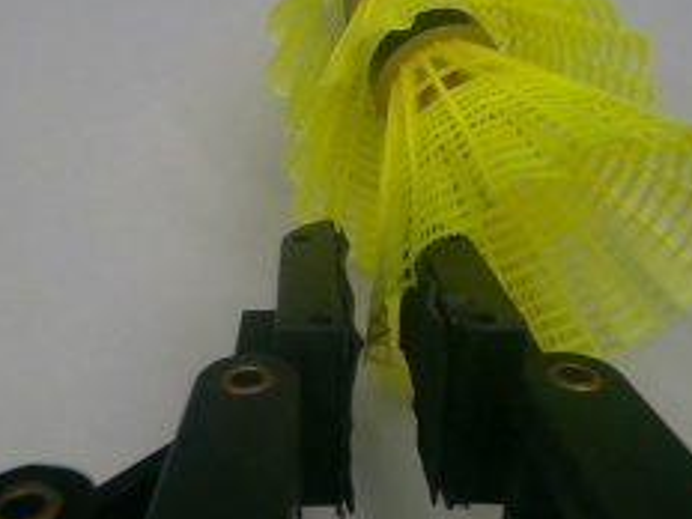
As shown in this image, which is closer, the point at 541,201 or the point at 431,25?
the point at 431,25

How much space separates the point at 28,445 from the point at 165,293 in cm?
3.8

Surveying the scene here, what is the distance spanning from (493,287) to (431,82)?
3.7 centimetres

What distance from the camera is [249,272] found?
138mm

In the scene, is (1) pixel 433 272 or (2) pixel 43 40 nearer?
(1) pixel 433 272

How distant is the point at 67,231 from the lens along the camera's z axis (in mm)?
140

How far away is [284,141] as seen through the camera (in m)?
0.157

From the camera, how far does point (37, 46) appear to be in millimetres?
170

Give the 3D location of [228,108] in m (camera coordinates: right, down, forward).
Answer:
(-0.030, -0.038, 0.162)

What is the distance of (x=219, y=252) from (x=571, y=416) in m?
0.091

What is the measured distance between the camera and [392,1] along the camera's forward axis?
11.4 centimetres

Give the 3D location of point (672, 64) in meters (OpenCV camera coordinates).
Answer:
(0.091, -0.054, 0.182)

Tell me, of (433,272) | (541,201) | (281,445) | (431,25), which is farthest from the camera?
(541,201)

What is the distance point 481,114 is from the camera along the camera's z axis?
0.318ft

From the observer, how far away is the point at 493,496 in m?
0.077

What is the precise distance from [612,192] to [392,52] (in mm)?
58

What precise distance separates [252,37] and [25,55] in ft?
0.201

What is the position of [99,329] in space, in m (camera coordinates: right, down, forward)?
(-0.049, 0.014, 0.128)

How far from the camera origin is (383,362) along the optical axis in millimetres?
112

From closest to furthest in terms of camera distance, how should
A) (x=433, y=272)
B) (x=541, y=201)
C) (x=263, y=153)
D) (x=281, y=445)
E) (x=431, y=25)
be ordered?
(x=281, y=445) < (x=433, y=272) < (x=431, y=25) < (x=541, y=201) < (x=263, y=153)

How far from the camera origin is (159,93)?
0.164 metres
